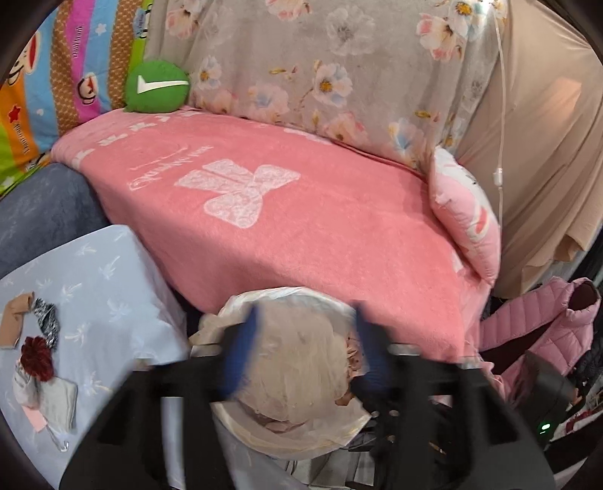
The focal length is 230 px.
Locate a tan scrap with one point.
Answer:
(15, 320)

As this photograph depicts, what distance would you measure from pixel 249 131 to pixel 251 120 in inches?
7.99

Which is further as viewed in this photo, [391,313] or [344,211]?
[344,211]

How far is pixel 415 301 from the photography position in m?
0.37

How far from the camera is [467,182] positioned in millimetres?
538

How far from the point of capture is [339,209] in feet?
1.67

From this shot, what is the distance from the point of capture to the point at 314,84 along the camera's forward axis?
0.72m

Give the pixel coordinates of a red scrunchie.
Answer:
(36,356)

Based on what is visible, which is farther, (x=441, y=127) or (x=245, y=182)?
(x=441, y=127)

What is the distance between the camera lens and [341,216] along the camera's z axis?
490mm

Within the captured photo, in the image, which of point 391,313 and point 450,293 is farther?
point 450,293

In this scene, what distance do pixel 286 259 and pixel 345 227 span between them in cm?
16.1

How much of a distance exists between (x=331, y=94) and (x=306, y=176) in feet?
1.37

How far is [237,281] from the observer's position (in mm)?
392

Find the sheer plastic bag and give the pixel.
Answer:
(298,362)

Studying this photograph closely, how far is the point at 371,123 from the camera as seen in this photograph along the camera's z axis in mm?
752

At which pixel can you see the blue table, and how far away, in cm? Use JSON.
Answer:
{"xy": [113, 279], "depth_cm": 27.8}

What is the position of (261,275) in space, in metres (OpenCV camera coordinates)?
(-0.073, 0.048, 0.372)

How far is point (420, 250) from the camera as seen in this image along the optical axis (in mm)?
474

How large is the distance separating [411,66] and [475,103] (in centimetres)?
25.8

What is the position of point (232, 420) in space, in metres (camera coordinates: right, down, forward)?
(-0.082, 0.192, 0.192)
